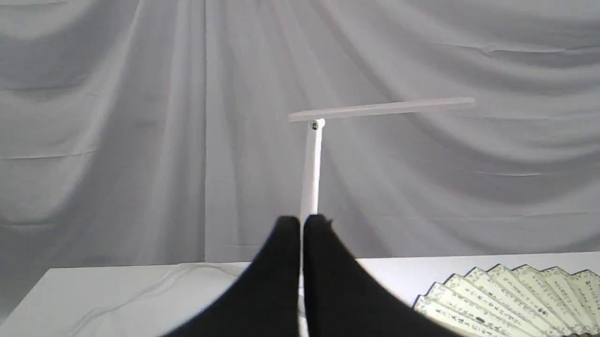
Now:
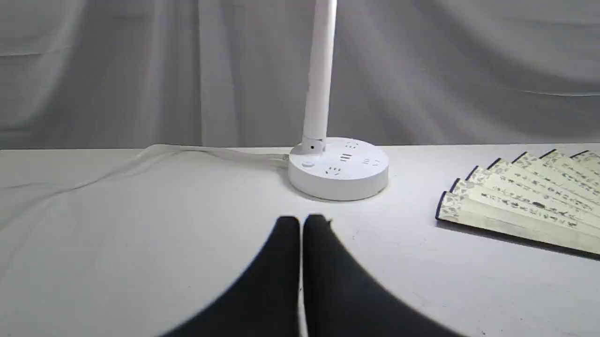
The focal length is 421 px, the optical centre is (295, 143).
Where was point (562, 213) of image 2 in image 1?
[497, 328]
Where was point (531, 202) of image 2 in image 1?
[474, 317]
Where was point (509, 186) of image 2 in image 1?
[459, 302]
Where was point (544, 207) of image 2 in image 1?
[483, 322]
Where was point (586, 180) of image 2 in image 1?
[520, 295]
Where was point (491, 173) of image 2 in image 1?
[446, 289]
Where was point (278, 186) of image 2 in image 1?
hidden
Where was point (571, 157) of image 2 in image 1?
[512, 270]
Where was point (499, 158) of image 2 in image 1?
[454, 273]
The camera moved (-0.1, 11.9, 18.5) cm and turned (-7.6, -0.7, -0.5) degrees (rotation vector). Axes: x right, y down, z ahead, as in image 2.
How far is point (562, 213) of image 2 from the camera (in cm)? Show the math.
In image 1: (497, 328)
Lens distortion: small
Corrected for the turn = (497, 328) rotated by (7.6, 0.7, 0.5) degrees = (492, 267)
Shift in x = 492 - 562 = -70 px
Pixels from centre = 492 - 295 = 197 px
Depth = (focal length * move right - pixels from centre * move ahead) / shift = (421 * (-0.1) - 197 * 18.5) / (-70) = (-42.1 - 3644.5) / (-70) = -3686.6 / (-70) = 52.7 cm
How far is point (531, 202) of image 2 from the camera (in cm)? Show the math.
In image 1: (474, 317)
Lens distortion: small
Corrected for the turn = (474, 317) rotated by (7.6, 0.7, 0.5) degrees = (471, 257)
Shift in x = 471 - 531 = -60 px
Pixels from centre = 471 - 295 = 176 px
Depth = (focal length * move right - pixels from centre * move ahead) / shift = (421 * (-0.1) - 176 * 18.5) / (-60) = (-42.1 - 3256) / (-60) = -3298.1 / (-60) = 55.0 cm
